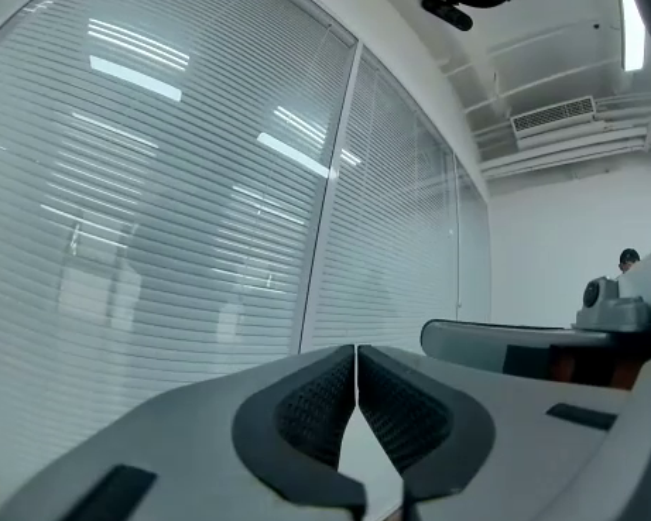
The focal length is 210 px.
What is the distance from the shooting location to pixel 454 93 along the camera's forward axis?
63.04 inches

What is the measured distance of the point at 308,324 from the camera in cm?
52.9

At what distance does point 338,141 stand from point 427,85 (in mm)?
1257

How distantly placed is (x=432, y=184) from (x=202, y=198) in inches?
42.83

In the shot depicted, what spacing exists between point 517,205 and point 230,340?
9.066ft

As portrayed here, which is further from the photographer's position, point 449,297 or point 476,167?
point 476,167

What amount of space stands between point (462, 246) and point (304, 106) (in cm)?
127.8

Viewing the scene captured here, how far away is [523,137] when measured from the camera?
4.483 feet

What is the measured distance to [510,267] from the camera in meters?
1.734

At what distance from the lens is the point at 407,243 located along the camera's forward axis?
83.1 centimetres

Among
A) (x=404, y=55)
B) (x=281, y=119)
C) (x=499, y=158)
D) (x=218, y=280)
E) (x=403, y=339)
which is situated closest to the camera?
(x=218, y=280)

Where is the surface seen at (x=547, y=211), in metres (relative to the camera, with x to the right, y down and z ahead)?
(2.291, -0.484, 1.490)

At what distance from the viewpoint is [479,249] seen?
5.039ft

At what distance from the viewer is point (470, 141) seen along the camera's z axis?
173.0 centimetres

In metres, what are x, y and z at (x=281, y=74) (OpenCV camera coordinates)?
(-0.144, -0.537, 0.492)

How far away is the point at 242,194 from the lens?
44.8 centimetres

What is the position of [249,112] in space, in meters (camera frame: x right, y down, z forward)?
(-0.197, -0.358, 0.447)

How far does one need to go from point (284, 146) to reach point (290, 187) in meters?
0.112

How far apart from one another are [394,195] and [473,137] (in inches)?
82.64

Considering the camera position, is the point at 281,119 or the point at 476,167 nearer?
the point at 281,119

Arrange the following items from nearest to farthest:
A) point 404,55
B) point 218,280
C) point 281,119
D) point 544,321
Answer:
point 218,280 → point 281,119 → point 404,55 → point 544,321

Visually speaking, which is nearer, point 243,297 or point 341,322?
point 243,297

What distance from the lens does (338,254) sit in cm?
60.2
